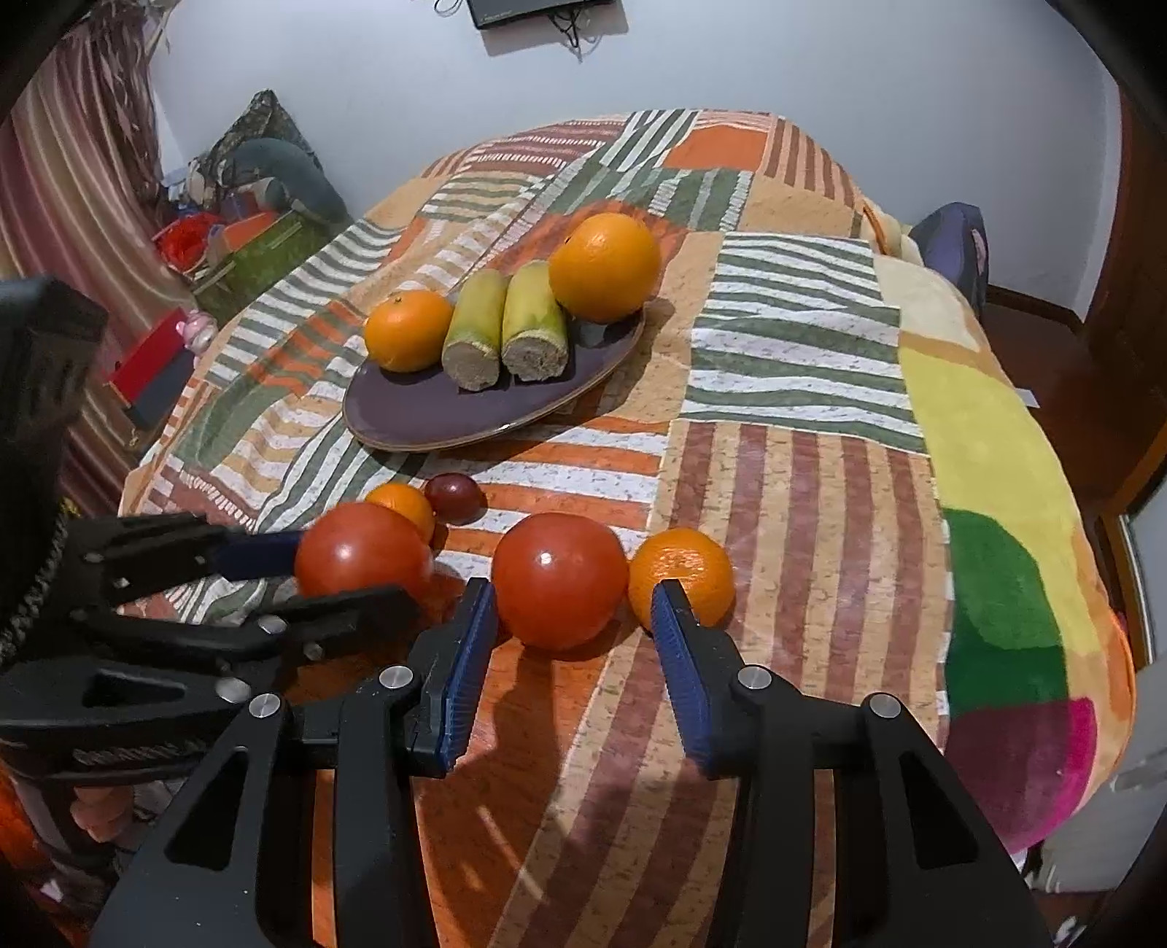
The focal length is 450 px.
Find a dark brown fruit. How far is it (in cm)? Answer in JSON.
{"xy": [456, 498], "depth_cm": 18.9}
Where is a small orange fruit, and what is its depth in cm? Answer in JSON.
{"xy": [683, 554], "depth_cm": 14.0}
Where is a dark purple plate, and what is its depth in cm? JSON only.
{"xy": [391, 409], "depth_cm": 25.9}
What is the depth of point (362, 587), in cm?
12.4
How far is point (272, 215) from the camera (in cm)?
113.0
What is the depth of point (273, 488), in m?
0.241
